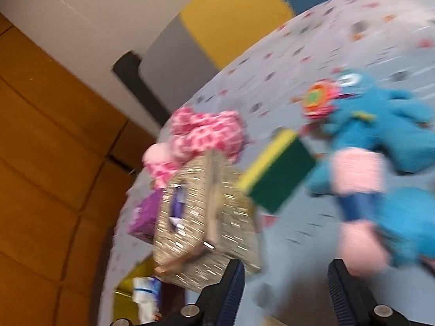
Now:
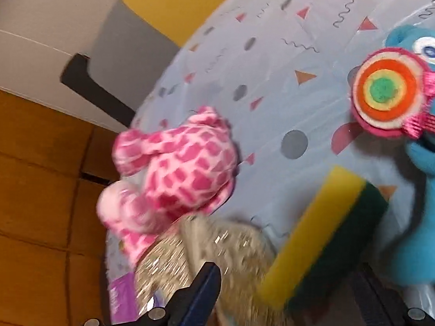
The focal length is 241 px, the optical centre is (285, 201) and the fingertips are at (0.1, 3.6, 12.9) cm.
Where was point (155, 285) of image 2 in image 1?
[183, 181]
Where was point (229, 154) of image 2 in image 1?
[241, 134]
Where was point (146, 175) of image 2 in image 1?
[188, 137]
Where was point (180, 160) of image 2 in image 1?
[212, 129]
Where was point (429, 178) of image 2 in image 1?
[331, 138]
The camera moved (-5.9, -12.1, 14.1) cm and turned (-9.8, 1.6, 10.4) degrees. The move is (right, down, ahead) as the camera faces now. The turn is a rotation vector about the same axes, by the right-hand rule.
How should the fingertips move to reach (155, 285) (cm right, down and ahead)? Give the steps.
Same point in image 1: (183, 181)
Lens distortion: too large to triangulate
Depth by eye ≈ 16.1 cm
Right of the camera ≈ -10.2 cm
Down from the camera ≈ 6.6 cm
Offset = (right, down, depth) − fingertips = (-10.2, 6.6, 16.1) − (0.1, 3.6, 12.9) = (-10.3, 3.0, 3.2) cm
Between the fingers? no
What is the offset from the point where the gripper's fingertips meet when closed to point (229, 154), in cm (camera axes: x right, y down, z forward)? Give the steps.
Same point in image 1: (241, 134)
Lens distortion: small
With the camera's turn undone = (241, 134) rotated by (9.8, -1.6, -10.4) degrees = (215, 97)
Parallax in y = 97 − 154 = -57 px
Pixels from centre = 97 − 201 = -104 px
Depth = (focal length × move down − pixels from centre × move ahead) / parallax = (241 × (-12.1) − (-104) × 14.1) / (-57) = (-2916.1 − (-1466.4)) / (-57) = -1449.7 / (-57) = 25.4 cm
Right of the camera ≈ -6.1 cm
Down from the camera ≈ -5.1 cm
Offset = (right, down, depth) − fingertips = (-6.1, -5.1, 25.4) − (0.1, 3.6, 12.9) = (-6.2, -8.7, 12.5) cm
Between the fingers? no
